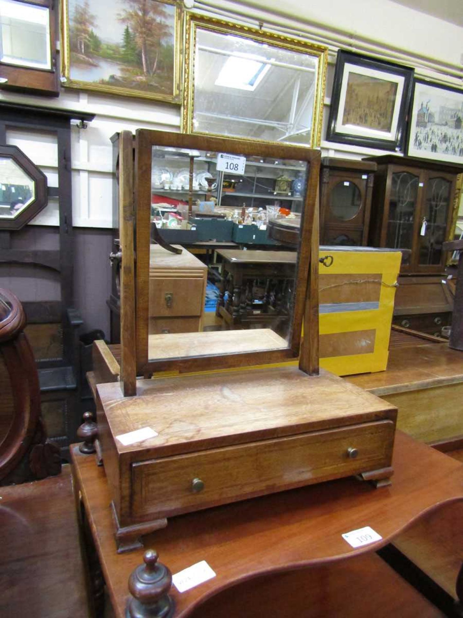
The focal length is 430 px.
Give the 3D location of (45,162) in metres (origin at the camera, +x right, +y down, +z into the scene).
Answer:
(-0.90, -0.70, 2.07)

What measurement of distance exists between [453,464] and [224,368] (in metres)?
0.58

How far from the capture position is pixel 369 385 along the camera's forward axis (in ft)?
4.88

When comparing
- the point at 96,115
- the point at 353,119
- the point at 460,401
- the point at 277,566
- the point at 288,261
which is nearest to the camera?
the point at 277,566

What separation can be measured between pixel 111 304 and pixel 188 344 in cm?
138

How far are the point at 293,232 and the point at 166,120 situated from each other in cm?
159

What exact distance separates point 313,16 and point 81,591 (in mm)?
2883

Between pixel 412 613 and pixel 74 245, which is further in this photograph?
pixel 74 245

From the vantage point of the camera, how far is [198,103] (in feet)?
7.57

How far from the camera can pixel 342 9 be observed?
2582 mm

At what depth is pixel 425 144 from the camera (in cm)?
302

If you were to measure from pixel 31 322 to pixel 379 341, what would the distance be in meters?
1.62

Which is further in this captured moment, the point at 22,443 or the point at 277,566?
the point at 22,443

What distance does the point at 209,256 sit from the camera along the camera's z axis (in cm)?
110

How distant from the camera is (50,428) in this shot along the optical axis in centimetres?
205

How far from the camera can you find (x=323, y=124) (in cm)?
270

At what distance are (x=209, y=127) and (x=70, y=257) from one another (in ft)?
3.35

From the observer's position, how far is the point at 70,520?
1025mm

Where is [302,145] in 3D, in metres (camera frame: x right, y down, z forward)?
(0.43, -0.99, 2.62)

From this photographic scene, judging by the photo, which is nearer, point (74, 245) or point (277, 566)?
point (277, 566)

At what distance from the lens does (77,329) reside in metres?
2.04

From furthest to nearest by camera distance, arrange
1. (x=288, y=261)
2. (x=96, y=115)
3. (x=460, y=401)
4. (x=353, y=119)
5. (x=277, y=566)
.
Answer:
(x=353, y=119)
(x=96, y=115)
(x=460, y=401)
(x=288, y=261)
(x=277, y=566)

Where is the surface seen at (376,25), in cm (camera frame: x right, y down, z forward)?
(91, -178, 271)
